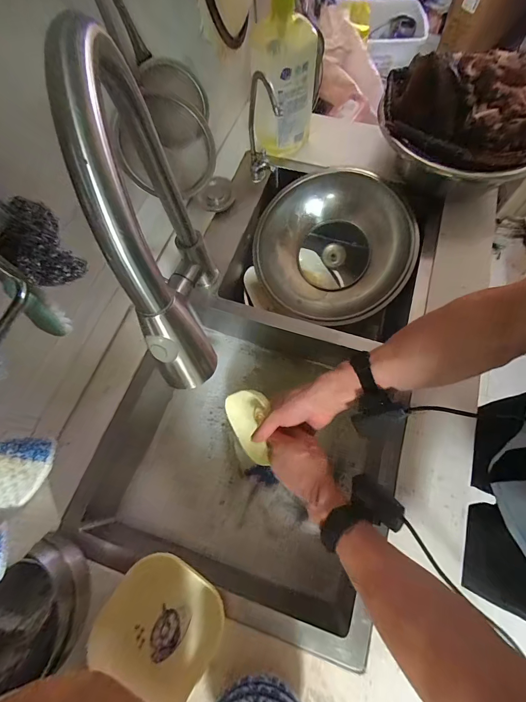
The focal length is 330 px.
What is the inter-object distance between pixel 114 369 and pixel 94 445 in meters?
0.116

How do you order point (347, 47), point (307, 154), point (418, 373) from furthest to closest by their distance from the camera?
point (347, 47) > point (307, 154) > point (418, 373)

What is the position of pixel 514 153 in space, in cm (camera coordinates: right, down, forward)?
(42.0, -32.9, 50.8)

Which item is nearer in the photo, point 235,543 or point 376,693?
point 376,693

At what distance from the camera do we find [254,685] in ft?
1.189

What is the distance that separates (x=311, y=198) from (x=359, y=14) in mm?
1134

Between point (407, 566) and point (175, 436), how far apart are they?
0.440 m

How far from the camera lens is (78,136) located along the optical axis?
0.591ft

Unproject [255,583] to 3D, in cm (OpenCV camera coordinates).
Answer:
(-1.0, 36.1, 53.7)

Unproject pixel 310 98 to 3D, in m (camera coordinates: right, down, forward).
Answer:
(0.093, -0.492, 0.609)

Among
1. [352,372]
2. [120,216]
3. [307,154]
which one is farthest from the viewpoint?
[307,154]

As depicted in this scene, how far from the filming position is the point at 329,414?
468mm

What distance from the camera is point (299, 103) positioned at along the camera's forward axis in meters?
0.601

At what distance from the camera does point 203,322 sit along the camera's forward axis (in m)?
0.689

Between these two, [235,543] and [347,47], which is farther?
[347,47]

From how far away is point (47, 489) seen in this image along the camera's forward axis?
0.291 meters

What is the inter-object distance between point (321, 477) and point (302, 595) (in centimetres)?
23.9

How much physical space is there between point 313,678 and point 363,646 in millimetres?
69

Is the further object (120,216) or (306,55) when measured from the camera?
(306,55)

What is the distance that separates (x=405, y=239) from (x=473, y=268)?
17.6 cm

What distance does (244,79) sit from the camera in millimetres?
584

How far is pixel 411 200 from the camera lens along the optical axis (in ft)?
2.119

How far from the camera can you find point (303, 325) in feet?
1.834
